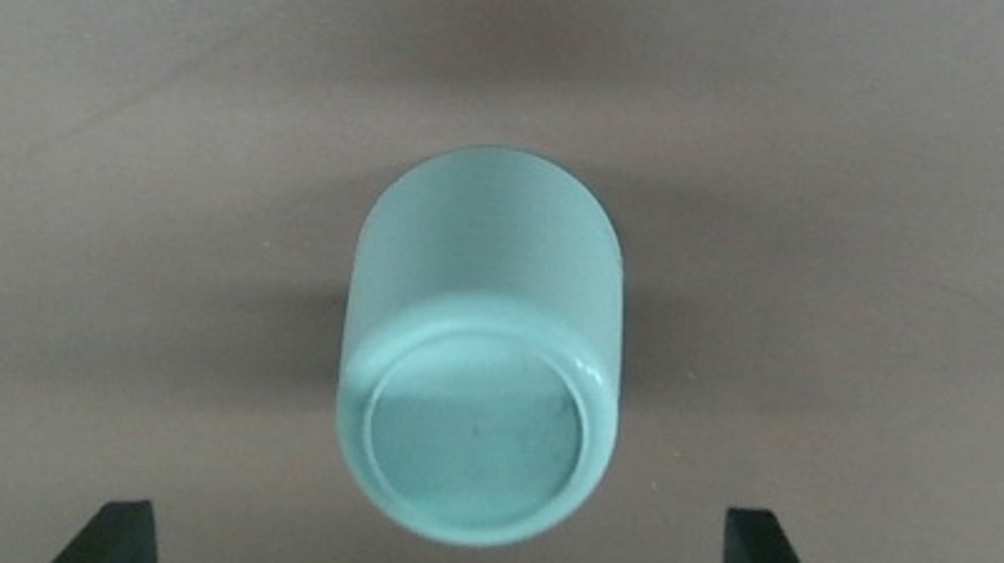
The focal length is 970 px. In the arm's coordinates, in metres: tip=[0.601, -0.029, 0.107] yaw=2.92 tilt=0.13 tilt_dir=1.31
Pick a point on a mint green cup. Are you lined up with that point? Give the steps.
Mint green cup: at (477, 394)
Spot straight below the gripper: (460, 439)
Offset right in the image ≈ 0.003 m
Offset up in the image ≈ 0.010 m
Image right, in the arm's axes = (cos(yaw), sin(yaw)) = (cos(2.92), sin(2.92)) = (-0.976, 0.220)
Image up, in the arm's axes = (-sin(yaw), cos(yaw)) = (-0.220, -0.976)
Move = offset right × image right + offset up × image up = 0.003 × (-0.976, 0.220) + 0.010 × (-0.220, -0.976) = (-0.005, -0.009) m
New position = tip + move = (0.601, -0.029) + (-0.005, -0.009) = (0.596, -0.038) m
Distance to move = √((-0.005)² + (-0.009)²) = 0.010 m
Lined up (within 0.02 m)? 0.010 < 0.02, so yes
